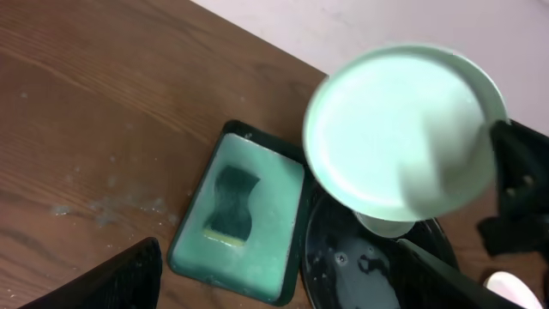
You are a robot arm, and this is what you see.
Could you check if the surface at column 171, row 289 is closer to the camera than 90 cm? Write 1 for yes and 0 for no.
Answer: 1
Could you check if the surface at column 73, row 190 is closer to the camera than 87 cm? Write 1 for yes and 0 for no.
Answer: 1
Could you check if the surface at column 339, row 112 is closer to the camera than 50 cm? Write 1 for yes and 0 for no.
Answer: 1
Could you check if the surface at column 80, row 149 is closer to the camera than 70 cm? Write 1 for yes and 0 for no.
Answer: 1
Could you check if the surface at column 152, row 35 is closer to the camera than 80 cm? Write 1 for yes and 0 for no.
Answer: 1
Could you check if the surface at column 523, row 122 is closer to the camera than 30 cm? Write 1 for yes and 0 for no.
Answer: 0
